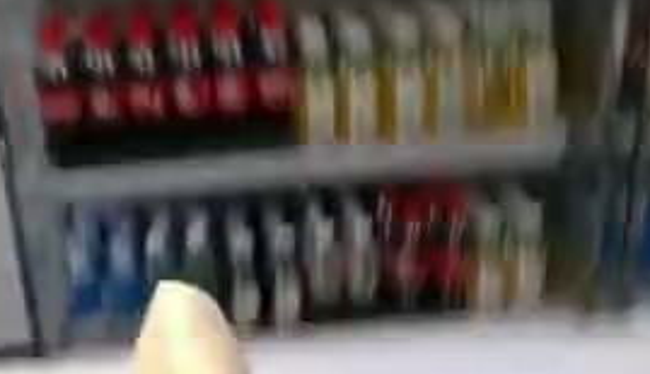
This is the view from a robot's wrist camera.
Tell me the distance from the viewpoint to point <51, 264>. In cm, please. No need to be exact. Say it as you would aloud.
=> One hundred thirty-seven centimetres
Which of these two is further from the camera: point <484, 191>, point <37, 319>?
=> Point <484, 191>
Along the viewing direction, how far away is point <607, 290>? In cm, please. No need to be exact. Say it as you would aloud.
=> One hundred forty-five centimetres
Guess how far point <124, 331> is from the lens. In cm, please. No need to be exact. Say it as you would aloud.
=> One hundred forty centimetres
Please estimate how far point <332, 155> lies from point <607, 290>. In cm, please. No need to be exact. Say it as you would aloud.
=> Fifty-two centimetres
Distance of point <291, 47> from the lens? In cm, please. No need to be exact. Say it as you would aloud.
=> One hundred thirty-seven centimetres
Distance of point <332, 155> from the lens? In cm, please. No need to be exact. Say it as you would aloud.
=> One hundred thirty-seven centimetres
